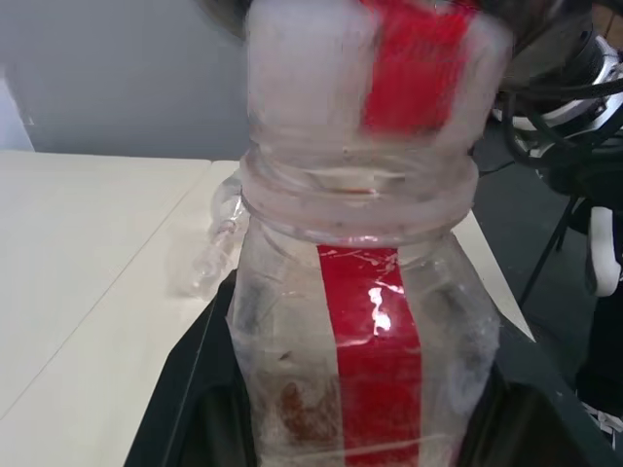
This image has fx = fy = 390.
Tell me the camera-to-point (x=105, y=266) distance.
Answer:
40.1 cm
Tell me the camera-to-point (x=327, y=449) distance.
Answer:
6.2 cm
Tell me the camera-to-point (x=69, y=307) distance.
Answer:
34.9 cm
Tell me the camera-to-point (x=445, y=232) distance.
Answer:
6.6 cm
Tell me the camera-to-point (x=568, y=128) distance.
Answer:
26.2 cm
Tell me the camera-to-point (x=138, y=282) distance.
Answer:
37.8 cm
